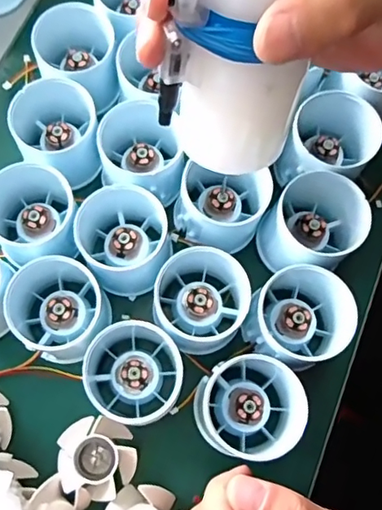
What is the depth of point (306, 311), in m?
0.274
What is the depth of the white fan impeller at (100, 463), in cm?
28.9
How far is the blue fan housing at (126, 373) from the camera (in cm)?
29.0
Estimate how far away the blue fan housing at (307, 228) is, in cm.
31.3
